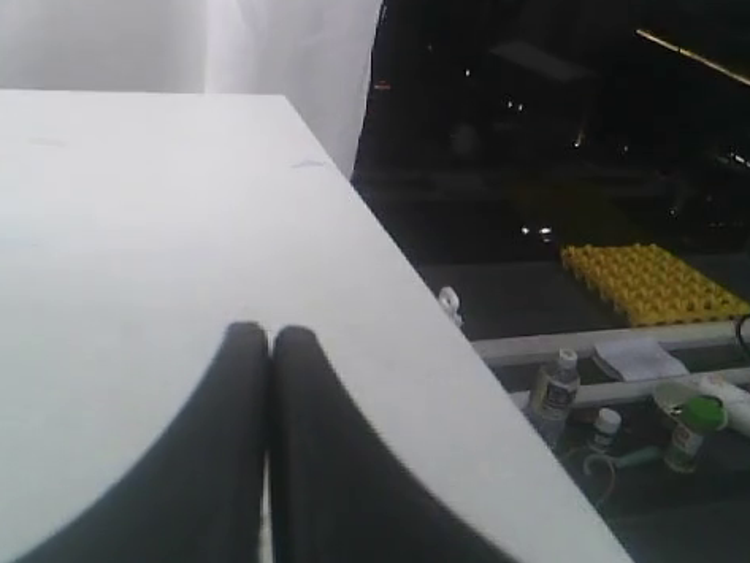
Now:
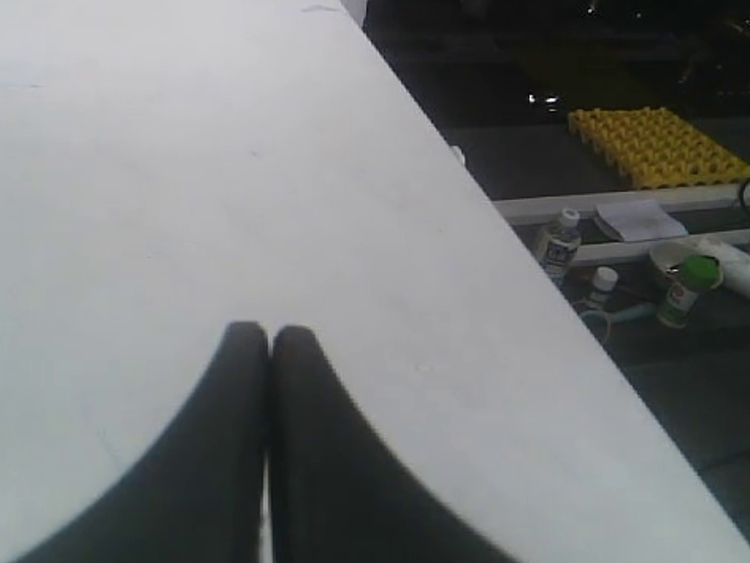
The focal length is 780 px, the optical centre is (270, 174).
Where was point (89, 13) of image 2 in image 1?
[90, 173]
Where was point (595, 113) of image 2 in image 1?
[586, 250]
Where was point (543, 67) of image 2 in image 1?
[533, 205]
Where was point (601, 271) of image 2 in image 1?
[603, 413]
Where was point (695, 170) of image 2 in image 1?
[690, 307]
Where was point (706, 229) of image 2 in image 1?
[706, 367]
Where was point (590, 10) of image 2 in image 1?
[577, 144]
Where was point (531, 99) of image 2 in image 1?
[525, 231]
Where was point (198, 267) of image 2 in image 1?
hidden
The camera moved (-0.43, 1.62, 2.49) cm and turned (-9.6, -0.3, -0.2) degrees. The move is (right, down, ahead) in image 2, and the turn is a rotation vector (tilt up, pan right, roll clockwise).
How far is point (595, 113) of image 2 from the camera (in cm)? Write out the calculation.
Same point in image 1: (586, 250)
Lens distortion: small
Without the rotation = (586, 250) rotated by (9.6, 0.3, 0.2) degrees = (590, 120)
Shift in y = 120 - 113 = 7 px, too small to triangulate
Estimated depth ≈ 247.5 cm
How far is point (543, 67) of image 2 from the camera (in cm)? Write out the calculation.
Same point in image 1: (533, 205)
Lens distortion: small
Without the rotation = (533, 205) rotated by (9.6, 0.3, 0.2) degrees = (540, 75)
Shift in y = 75 - 67 = 8 px, too small to triangulate
Estimated depth ≈ 263.6 cm
